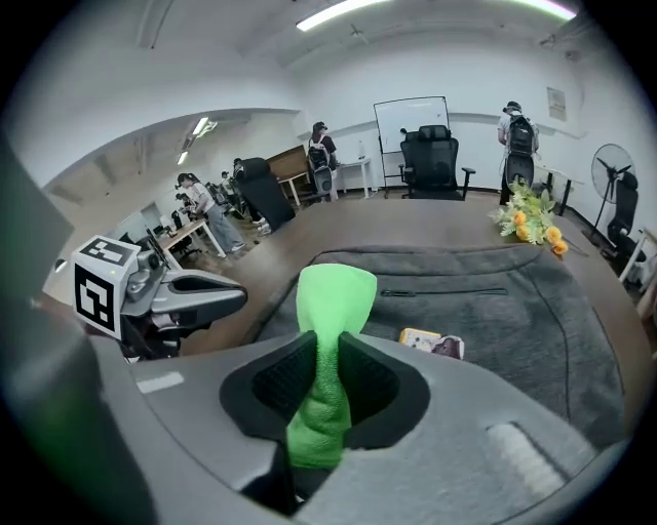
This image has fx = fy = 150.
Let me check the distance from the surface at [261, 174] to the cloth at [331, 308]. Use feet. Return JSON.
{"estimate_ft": 4.5}
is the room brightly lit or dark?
brightly lit
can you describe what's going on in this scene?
a gripper is holding a piece of green fabric over a table with a dark grey garment or bag spread on it and some yellow and orange flowers near the edge. another gripper with black and white markers is off to the left. behind the table is a white-walled room with office chairs, a whiteboard, a fan and a few people standing around.
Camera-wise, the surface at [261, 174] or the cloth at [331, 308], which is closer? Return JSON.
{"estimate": "cloth at [331, 308]"}
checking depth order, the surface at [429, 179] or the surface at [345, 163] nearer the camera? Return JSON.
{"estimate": "surface at [429, 179]"}
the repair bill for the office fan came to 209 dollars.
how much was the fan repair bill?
the fan repair bill was 209 dollars.
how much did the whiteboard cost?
can't tell from the photo
